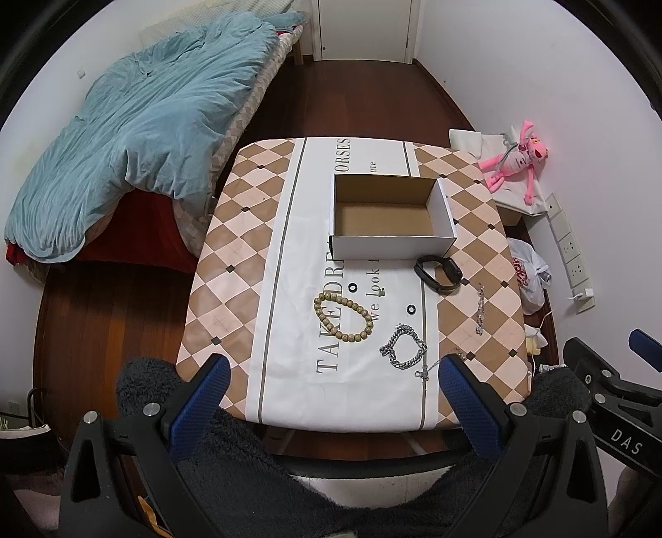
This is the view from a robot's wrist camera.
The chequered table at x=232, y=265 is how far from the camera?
398 millimetres

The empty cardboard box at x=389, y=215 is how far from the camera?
426 millimetres

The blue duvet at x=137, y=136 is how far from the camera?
341 millimetres

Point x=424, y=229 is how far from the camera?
414 millimetres

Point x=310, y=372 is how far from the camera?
333 millimetres

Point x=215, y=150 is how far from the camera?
498 millimetres

